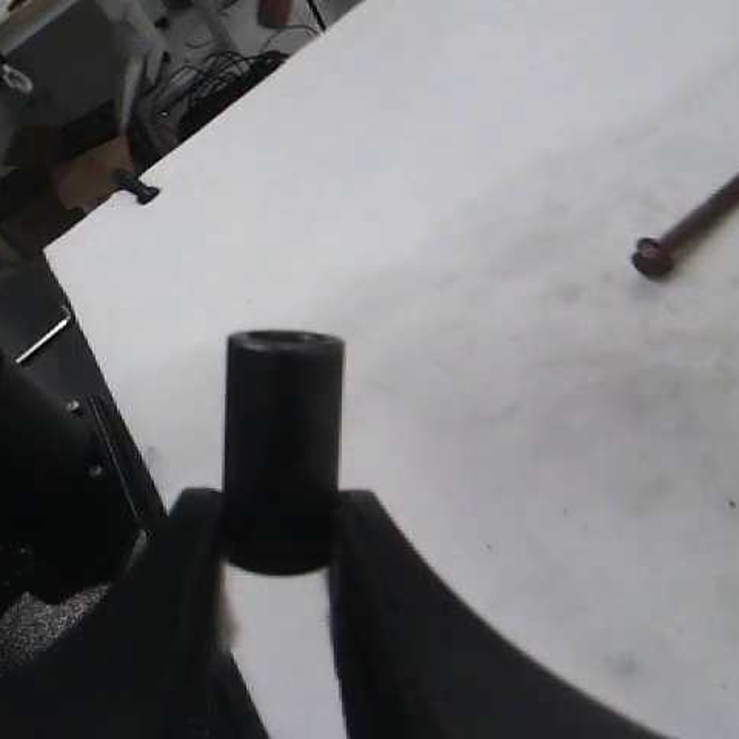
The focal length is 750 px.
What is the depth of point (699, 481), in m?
0.292
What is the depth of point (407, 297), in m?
0.439
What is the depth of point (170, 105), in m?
2.778
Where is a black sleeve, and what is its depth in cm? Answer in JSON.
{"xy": [285, 438], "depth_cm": 10.9}
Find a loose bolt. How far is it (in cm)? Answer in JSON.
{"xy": [696, 222], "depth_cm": 36.2}
